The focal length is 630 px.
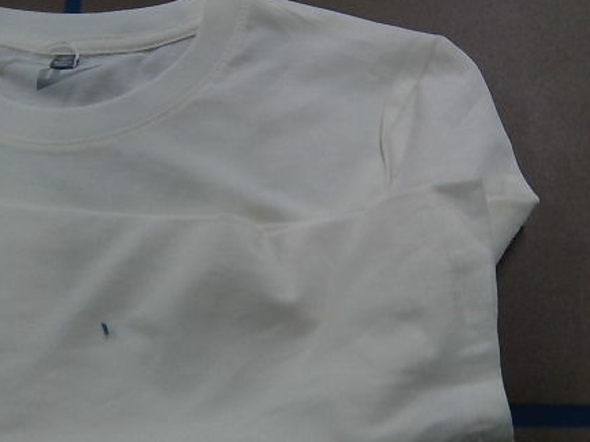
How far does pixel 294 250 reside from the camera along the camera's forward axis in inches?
12.26

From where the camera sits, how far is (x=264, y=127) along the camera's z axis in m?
0.336

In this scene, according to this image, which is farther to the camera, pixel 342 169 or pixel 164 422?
pixel 342 169

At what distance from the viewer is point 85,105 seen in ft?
1.161

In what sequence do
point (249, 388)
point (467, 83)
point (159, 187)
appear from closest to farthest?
point (249, 388) < point (467, 83) < point (159, 187)

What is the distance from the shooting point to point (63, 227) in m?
0.330

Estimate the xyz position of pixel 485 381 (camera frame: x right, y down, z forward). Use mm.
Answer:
(78, 66, 257)

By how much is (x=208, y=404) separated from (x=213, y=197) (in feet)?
0.342

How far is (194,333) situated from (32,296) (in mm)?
87

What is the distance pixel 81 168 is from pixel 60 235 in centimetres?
3.8

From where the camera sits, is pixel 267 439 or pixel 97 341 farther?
pixel 97 341

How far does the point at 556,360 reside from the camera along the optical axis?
10.98 inches

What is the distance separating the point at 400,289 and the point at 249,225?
0.278ft

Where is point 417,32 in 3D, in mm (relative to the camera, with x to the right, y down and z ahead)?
(64, -98, 331)

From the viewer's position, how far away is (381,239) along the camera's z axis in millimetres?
297

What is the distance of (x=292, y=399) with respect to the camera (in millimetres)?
282

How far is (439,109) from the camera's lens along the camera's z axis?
0.311m

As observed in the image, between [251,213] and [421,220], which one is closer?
[421,220]

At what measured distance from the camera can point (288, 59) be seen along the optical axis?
0.347 metres

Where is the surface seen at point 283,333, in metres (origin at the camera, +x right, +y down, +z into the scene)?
(-0.006, 0.054, 0.298)

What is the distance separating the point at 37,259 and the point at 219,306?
10.0 cm

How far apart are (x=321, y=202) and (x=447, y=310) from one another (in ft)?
0.285

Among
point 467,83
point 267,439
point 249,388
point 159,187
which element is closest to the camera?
point 267,439
